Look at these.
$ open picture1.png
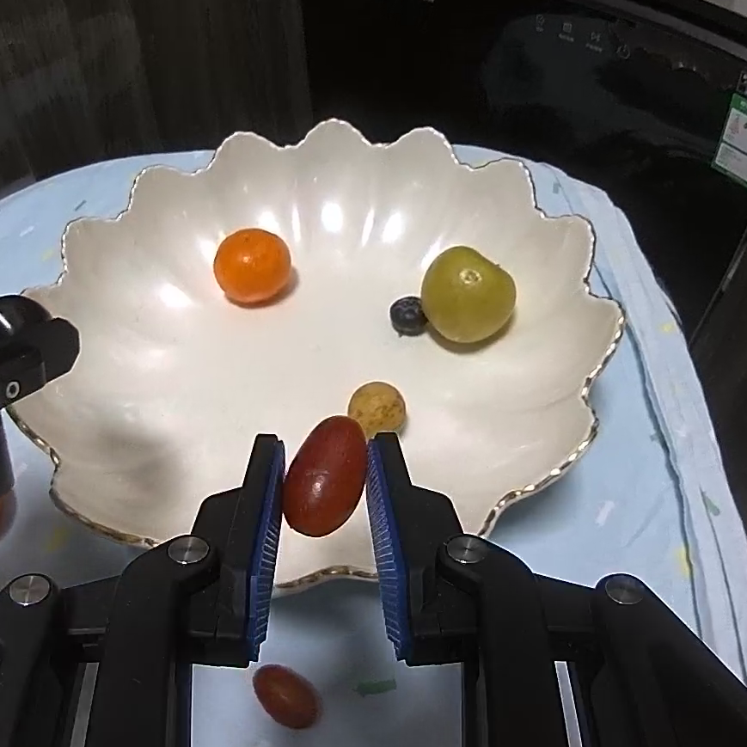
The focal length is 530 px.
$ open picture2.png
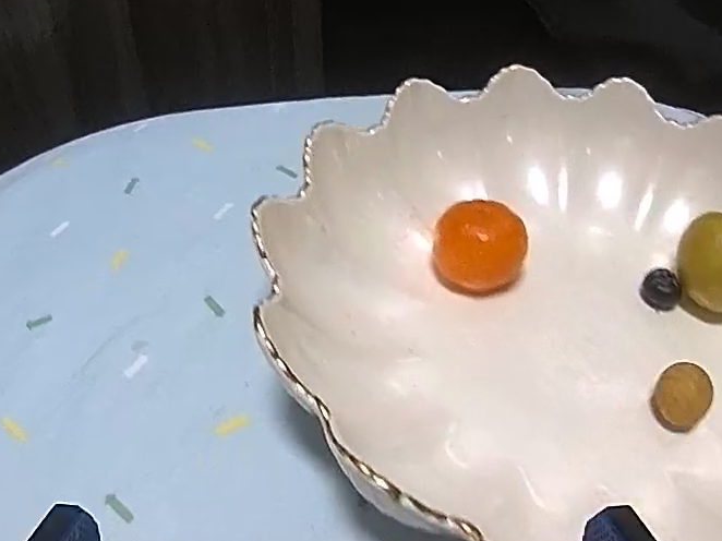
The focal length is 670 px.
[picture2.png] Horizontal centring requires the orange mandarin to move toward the left.
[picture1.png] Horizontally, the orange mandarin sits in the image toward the left.
